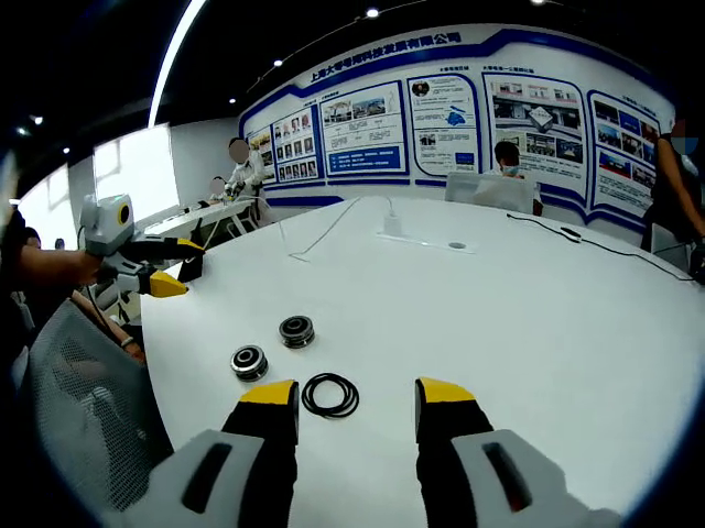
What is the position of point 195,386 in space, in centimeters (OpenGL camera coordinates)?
(-18.6, -13.1, -19.7)

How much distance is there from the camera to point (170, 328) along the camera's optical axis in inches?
11.63

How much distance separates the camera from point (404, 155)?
2130 millimetres

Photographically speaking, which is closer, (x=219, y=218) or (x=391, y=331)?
(x=391, y=331)

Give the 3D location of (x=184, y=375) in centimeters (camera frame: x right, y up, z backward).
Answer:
(-21.4, -12.8, -20.9)

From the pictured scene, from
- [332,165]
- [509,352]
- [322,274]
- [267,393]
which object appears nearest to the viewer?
[267,393]

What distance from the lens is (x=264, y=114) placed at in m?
2.993

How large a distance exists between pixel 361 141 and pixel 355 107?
17.19 inches

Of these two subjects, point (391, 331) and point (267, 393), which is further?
point (391, 331)

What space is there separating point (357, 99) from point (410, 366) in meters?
2.765

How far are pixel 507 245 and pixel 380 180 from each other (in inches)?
85.45

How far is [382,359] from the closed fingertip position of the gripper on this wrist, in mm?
117

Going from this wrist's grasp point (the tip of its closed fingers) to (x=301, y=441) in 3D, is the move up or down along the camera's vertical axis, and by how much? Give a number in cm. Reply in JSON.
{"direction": "down", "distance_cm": 7.9}

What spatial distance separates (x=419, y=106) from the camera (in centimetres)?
176.8

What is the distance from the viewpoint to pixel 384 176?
2.377m

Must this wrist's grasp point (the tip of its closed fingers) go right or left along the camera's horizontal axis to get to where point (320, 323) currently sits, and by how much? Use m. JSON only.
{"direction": "left", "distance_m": 0.053}

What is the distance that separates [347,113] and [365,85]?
42.1 centimetres

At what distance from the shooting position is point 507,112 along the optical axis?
1.314 meters

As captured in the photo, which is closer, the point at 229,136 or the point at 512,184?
the point at 512,184

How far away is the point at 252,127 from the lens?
3.281m

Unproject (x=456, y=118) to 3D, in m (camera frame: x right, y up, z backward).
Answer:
(0.902, 1.404, -1.628)

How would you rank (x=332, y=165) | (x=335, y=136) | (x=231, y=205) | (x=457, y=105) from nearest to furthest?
(x=457, y=105) < (x=231, y=205) < (x=335, y=136) < (x=332, y=165)

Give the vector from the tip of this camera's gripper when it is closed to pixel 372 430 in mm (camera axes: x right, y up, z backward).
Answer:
(9, -69, -35)

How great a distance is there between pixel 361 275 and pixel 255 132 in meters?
4.233

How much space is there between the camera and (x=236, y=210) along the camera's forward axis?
75.91 inches

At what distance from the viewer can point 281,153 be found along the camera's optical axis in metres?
3.155

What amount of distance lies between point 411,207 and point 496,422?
888 millimetres
